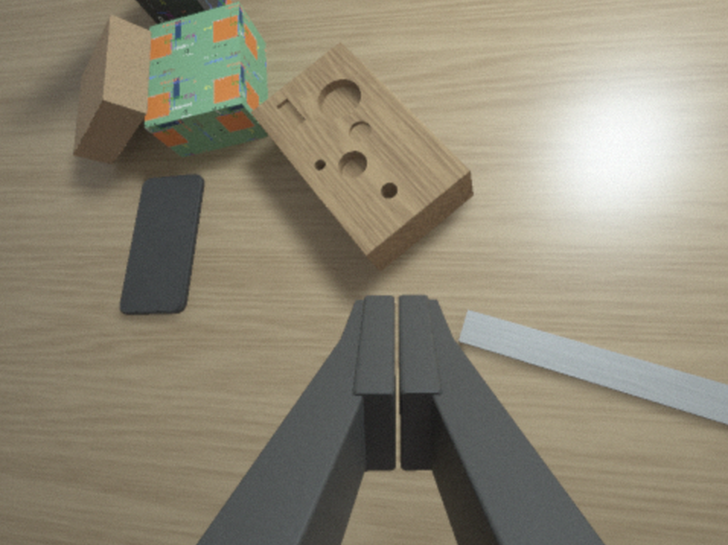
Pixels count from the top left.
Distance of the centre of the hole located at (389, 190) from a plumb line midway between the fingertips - 156 millimetres
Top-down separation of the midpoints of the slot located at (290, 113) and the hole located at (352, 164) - 84 millimetres
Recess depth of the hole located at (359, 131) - 5 millimetres
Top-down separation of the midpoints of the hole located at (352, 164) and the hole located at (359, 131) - 32 millimetres
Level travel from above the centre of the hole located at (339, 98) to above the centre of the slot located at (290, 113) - 46 millimetres
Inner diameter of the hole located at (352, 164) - 26 millimetres
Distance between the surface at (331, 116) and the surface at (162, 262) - 215 millimetres
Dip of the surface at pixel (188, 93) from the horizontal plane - 0 deg
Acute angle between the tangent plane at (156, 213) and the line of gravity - 90 deg
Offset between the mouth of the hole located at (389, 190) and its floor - 13 millimetres
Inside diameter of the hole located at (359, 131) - 20 millimetres
